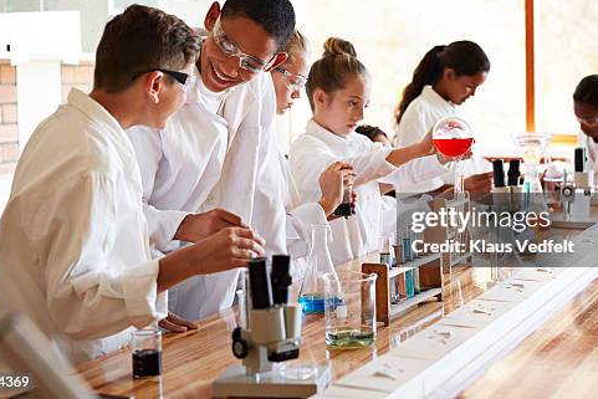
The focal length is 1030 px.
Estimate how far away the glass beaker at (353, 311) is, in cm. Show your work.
Edge pixels: (350, 272), (350, 348)
Actual size ≈ 15.1 cm
Size in pixels = 348 − 272 = 76 px
Depth = focal length × actual size ÷ size in pixels = 1030 × 15.1 ÷ 76 = 204.6 cm
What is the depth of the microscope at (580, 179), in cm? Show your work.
Edge pixels: (583, 147), (571, 218)
Actual size ≈ 31.5 cm
Size in pixels = √((583 − 571)² + (218 − 147)²) = 72 px
Depth = focal length × actual size ÷ size in pixels = 1030 × 31.5 ÷ 72 = 450.6 cm
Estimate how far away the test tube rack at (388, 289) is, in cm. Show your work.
Edge pixels: (361, 271), (441, 260)
Actual size ≈ 18.8 cm
Size in pixels = √((441 − 361)² + (271 − 260)²) = 81 px
Depth = focal length × actual size ÷ size in pixels = 1030 × 18.8 ÷ 81 = 239.1 cm
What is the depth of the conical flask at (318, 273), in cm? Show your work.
Edge pixels: (326, 224), (312, 314)
Actual size ≈ 19.8 cm
Size in pixels = √((326 − 312)² + (314 − 224)²) = 91 px
Depth = focal length × actual size ÷ size in pixels = 1030 × 19.8 ÷ 91 = 224.1 cm
